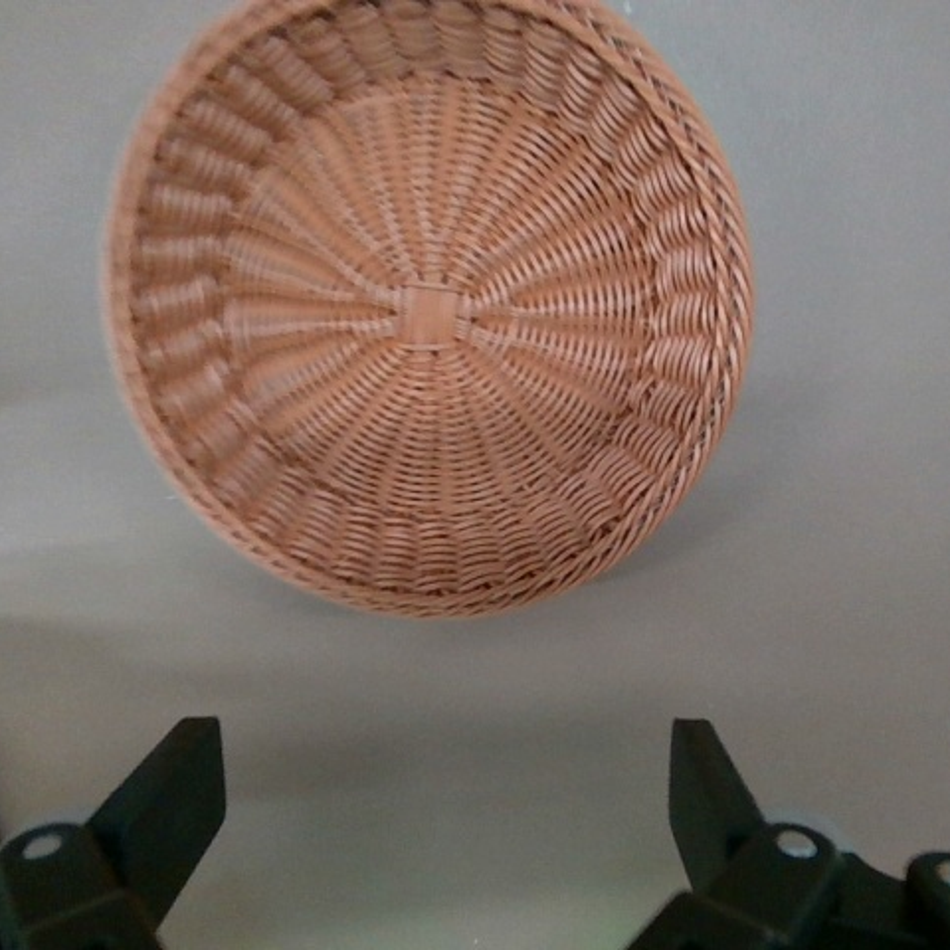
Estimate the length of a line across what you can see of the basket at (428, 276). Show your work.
True span ≈ 28.9 cm
Edge pixels: (109, 308), (751, 308)
Apparent span = 751 - 109 = 642 px
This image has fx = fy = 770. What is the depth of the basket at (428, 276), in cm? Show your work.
Distance = focal length · true span / apparent span = 770 · 28.9 / 642 = 34.7 cm
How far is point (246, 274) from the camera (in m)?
0.381
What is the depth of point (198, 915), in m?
0.513
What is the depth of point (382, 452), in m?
0.406
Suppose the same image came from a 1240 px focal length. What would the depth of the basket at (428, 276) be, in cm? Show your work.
Distance = focal length · true span / apparent span = 1240 · 28.9 / 642 = 55.8 cm
